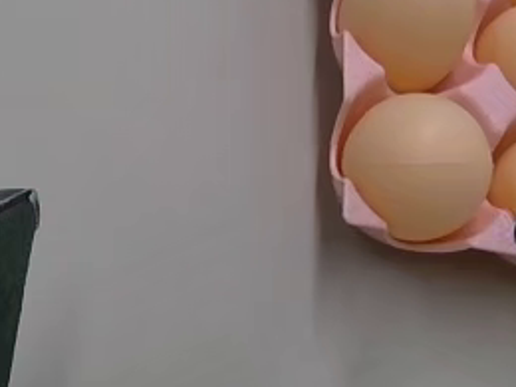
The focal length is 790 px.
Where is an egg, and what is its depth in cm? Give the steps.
Pixel: (417, 151)
Opposite edges: (375, 105), (468, 221)
Size in the image = sqrt((468 - 375)^2 + (221 - 105)^2) = 149 px
True size ≈ 3.8 cm
Depth = focal length * true size / size in the image = 790 * 3.8 / 149 = 20.1 cm
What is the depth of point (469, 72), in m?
0.234
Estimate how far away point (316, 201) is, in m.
0.226
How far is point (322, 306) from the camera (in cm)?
20.7
